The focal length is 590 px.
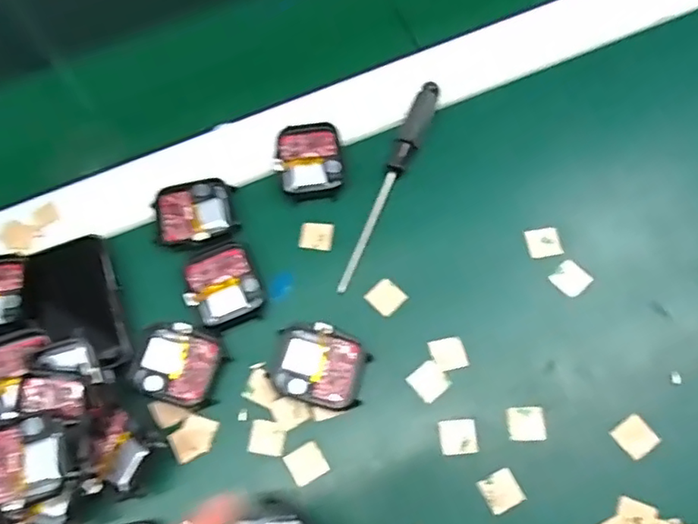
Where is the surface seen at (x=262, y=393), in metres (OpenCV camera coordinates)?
(-0.043, 0.066, 0.294)

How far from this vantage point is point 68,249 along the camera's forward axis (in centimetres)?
31.3

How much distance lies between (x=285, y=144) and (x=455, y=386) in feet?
0.530

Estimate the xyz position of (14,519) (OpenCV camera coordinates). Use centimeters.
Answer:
(-14.8, 11.3, 25.6)

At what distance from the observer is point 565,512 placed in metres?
0.268

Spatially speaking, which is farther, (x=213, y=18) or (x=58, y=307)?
(x=213, y=18)

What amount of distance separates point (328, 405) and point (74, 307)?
0.139 m

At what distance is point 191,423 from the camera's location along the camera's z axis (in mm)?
288

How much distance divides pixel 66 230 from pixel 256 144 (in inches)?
4.62

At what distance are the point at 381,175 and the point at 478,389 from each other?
126 millimetres

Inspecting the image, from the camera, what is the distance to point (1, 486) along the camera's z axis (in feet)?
0.808

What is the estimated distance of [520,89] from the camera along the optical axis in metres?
0.356

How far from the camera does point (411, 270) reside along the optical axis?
1.031ft

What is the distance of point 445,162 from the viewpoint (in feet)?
1.085

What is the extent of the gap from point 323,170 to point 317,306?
7.8 cm

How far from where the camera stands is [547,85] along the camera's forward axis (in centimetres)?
36.2

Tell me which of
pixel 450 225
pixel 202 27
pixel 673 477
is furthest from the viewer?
pixel 202 27

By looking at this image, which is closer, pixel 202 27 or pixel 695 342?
pixel 695 342

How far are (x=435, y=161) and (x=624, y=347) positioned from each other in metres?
0.136

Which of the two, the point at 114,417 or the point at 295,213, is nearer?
the point at 114,417

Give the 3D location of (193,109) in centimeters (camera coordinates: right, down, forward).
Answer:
(-23.3, -22.9, 88.1)

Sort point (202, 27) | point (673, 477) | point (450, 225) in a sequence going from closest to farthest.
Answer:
point (673, 477) < point (450, 225) < point (202, 27)

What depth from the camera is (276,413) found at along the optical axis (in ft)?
0.953
